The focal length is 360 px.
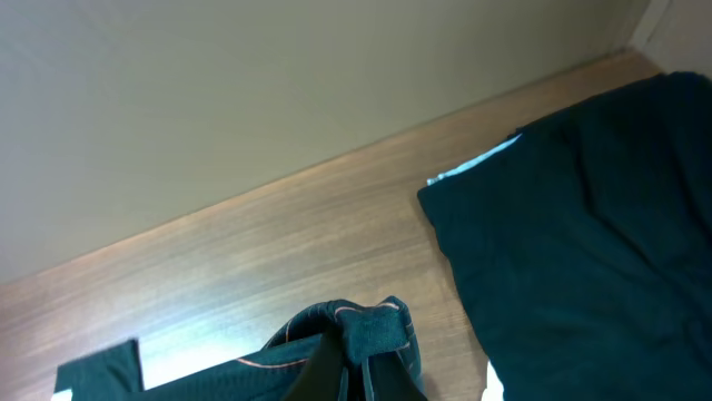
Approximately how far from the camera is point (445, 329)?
0.501 metres

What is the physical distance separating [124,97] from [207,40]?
6.09 inches

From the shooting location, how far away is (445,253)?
0.546 m

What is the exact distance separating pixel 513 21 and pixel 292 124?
392 millimetres

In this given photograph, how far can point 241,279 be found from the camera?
64.1 centimetres

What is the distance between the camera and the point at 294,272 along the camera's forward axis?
2.026 ft

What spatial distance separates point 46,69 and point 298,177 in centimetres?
41.1

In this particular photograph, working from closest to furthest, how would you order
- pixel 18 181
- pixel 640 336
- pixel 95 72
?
pixel 640 336 < pixel 95 72 < pixel 18 181

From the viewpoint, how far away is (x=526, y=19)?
22.22 inches

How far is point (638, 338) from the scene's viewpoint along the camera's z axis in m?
0.424

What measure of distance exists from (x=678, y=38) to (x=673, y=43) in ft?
0.035

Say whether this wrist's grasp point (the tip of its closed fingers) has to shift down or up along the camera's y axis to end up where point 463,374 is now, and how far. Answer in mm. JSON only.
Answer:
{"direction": "down", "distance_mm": 192}

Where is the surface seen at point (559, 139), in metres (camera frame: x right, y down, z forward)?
(0.334, -0.096, 0.580)

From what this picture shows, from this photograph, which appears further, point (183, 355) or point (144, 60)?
point (183, 355)

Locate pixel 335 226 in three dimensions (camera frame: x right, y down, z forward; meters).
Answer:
(-0.031, 0.048, 0.642)

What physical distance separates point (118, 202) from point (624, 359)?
2.731 feet

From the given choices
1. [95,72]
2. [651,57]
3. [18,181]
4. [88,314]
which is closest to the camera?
[95,72]

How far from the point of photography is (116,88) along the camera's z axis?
1.641 ft

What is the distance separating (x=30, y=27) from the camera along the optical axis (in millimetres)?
416

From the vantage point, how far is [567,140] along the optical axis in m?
0.583

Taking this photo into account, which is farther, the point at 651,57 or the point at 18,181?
the point at 651,57

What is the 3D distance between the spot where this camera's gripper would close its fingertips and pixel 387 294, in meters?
0.472

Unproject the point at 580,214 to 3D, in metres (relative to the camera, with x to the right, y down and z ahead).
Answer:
(0.326, 0.022, 0.513)

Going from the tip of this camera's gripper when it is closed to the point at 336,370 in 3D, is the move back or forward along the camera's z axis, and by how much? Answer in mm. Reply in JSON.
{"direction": "back", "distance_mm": 31}

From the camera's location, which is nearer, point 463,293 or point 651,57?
point 463,293

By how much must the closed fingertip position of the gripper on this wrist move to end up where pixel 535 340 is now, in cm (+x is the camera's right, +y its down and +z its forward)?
(23.1, 14.2, 35.6)

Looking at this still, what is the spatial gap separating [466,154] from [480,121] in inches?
3.07
